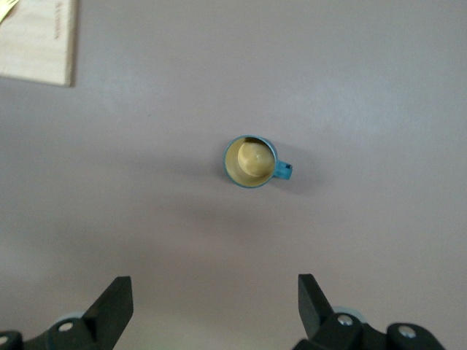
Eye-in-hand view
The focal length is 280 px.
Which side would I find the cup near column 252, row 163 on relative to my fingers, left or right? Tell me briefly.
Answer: Right!
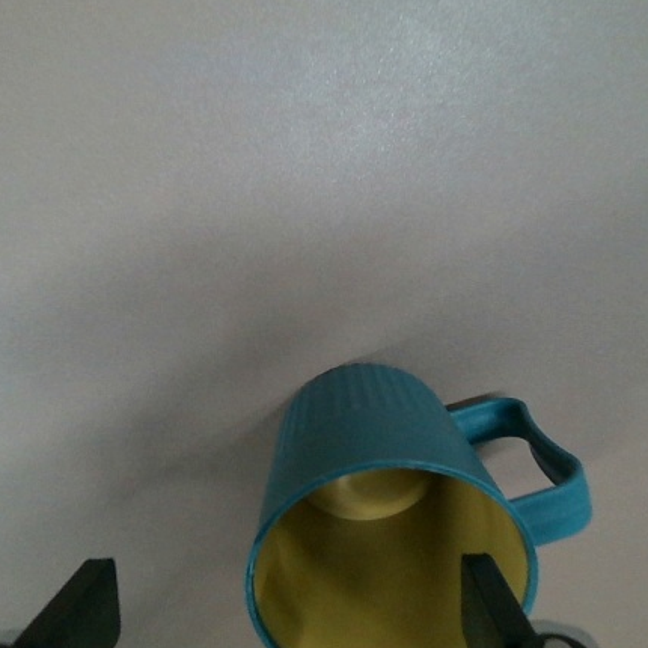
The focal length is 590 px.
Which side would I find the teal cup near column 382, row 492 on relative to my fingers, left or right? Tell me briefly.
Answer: Right!
